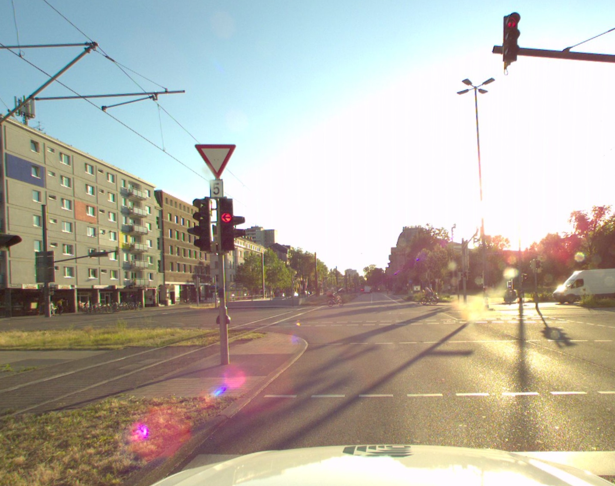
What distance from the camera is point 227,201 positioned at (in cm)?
922

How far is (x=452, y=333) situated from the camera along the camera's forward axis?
13.1 metres

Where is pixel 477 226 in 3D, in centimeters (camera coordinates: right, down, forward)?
(1371, -129, 3170)

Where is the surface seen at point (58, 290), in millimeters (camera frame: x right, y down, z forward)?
(-31144, 6339, 58775)

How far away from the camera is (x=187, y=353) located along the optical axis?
11294 millimetres

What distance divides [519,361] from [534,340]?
3.54 metres

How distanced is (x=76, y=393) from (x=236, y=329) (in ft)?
34.1

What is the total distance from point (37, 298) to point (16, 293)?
2.17 m

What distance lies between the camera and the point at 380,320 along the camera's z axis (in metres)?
20.1

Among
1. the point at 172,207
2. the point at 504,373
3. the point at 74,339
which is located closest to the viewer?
the point at 504,373

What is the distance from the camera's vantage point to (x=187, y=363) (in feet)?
31.2

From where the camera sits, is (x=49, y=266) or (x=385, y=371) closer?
(x=385, y=371)

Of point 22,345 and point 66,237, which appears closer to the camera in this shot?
point 22,345

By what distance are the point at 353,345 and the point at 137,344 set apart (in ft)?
22.5

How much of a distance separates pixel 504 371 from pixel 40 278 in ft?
171

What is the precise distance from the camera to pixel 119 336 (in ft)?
49.5

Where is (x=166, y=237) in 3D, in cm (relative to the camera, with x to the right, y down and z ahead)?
(-2483, -66, 8165)

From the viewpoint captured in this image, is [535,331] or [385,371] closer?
[385,371]

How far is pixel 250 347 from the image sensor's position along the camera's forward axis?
11557mm

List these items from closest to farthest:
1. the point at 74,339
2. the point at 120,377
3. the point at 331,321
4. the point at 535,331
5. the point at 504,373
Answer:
1. the point at 504,373
2. the point at 120,377
3. the point at 535,331
4. the point at 74,339
5. the point at 331,321

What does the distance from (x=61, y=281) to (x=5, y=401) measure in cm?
5470

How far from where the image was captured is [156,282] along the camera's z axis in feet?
253

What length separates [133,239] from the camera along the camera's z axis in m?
72.8
